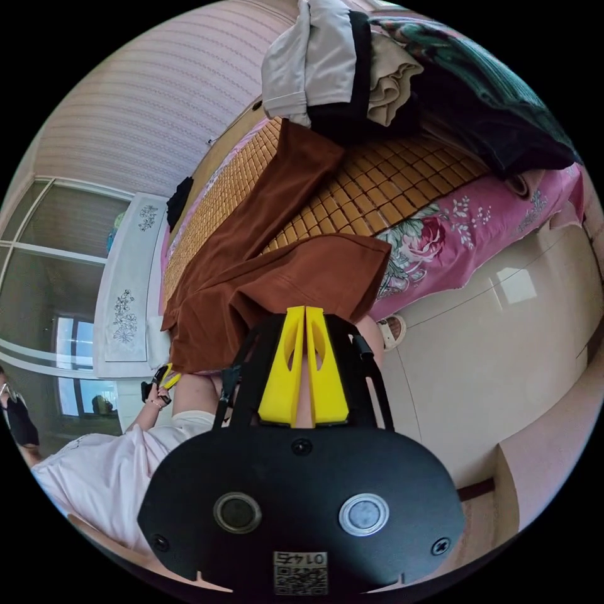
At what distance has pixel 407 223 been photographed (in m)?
0.205

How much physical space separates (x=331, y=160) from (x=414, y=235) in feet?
0.593

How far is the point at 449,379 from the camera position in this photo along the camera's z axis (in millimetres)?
505

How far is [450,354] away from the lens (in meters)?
0.516

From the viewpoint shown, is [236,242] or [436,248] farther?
[236,242]

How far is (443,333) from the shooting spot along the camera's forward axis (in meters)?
0.540

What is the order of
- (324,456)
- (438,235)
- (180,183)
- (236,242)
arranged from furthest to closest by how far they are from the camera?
1. (180,183)
2. (236,242)
3. (438,235)
4. (324,456)

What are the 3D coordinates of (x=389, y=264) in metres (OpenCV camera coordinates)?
(0.126, -0.063, 0.232)

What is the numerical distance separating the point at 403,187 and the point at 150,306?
1652mm

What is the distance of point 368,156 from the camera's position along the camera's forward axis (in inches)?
9.42

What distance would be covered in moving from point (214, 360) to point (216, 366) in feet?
0.067

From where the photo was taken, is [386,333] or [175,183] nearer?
[386,333]

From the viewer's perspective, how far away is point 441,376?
52.7 centimetres

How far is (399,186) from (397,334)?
546mm

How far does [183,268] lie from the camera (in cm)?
77.5

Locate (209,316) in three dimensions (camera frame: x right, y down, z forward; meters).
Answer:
(-0.261, 0.024, 0.457)

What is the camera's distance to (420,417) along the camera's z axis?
550 millimetres

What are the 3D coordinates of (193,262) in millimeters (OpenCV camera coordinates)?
(-454, -190, 644)

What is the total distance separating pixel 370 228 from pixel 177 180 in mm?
2277

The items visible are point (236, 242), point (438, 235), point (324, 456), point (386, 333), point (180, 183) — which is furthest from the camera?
point (180, 183)

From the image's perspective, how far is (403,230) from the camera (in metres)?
0.209

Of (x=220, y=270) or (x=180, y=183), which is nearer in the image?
(x=220, y=270)

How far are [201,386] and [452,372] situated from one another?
979 mm
